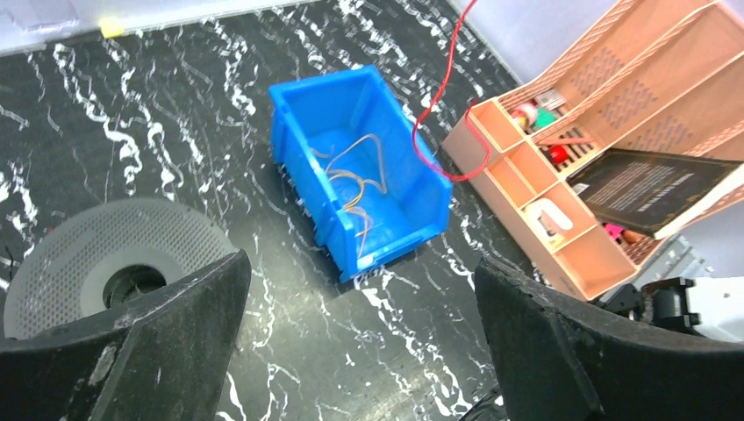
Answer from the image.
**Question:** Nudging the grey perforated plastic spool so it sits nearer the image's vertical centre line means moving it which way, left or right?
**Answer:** right

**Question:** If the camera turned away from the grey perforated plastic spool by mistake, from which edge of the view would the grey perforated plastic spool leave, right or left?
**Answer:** left

